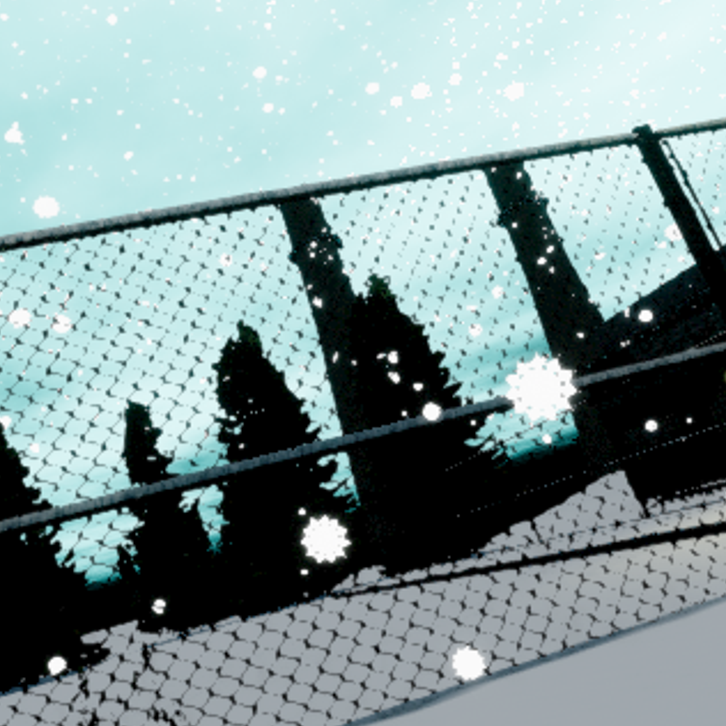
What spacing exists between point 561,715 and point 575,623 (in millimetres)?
2294

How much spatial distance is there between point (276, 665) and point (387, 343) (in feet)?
79.9

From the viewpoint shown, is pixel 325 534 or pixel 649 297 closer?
pixel 325 534

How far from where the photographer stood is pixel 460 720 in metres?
3.16

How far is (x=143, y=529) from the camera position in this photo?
33.4 meters

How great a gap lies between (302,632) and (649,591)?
30.6 ft

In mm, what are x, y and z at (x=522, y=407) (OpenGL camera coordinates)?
(433, -133, -2268)

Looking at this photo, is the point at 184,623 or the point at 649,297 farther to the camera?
the point at 649,297

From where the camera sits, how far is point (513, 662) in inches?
157

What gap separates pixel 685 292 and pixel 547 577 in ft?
235

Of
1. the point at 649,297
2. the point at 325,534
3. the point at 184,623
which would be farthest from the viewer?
the point at 649,297

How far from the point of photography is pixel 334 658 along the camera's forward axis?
8211 mm

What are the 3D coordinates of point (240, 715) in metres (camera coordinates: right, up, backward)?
(-0.86, -2.36, -4.79)

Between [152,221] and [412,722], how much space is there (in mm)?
2981

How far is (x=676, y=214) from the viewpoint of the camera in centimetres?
547

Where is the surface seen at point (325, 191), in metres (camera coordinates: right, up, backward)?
(-0.28, 1.07, -4.65)

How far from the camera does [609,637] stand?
4.20m

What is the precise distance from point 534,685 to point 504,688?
17 centimetres

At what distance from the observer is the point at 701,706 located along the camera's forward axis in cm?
263

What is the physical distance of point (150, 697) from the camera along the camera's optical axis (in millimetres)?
9396

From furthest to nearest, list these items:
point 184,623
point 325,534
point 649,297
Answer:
point 649,297
point 184,623
point 325,534

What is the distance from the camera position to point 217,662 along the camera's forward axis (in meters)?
12.2
